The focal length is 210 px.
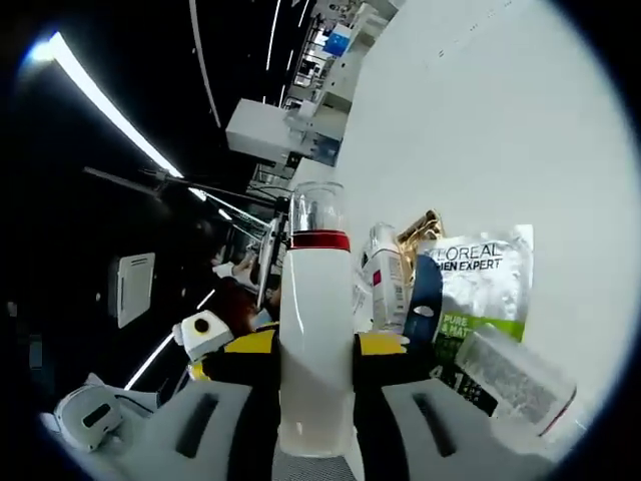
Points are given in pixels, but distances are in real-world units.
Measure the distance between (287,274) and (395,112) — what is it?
36.0cm

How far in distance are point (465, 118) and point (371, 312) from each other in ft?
0.793

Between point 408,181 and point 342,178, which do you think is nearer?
point 408,181

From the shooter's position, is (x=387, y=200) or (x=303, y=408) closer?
(x=303, y=408)

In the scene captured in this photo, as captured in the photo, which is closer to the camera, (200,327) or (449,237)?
(449,237)

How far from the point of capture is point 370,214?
12.89 inches

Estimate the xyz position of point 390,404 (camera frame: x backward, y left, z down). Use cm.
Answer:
(-4.9, -2.3, 5.3)

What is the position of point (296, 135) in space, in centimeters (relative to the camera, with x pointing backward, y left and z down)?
(-385.8, 42.1, -208.7)

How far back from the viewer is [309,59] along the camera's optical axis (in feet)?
13.019

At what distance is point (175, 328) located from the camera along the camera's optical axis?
0.841 feet

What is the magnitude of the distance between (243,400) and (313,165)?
7.048ft

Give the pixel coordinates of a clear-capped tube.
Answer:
[516, 376]

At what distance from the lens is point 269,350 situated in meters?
0.084

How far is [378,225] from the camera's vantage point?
0.249 metres

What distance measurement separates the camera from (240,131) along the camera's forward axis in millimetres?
3805

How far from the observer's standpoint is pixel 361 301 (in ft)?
0.821

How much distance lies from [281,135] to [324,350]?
4.402m

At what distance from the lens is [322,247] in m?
0.102
